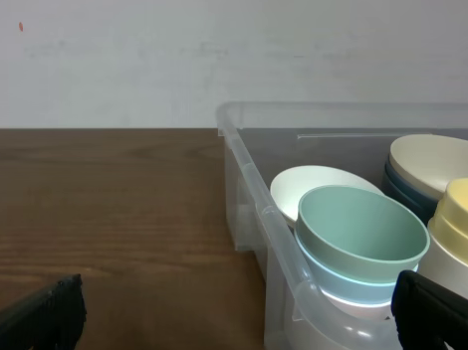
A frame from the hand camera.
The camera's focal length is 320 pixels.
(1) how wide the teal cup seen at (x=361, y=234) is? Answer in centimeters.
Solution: For the teal cup seen at (x=361, y=234), the width is 7.1 centimeters.
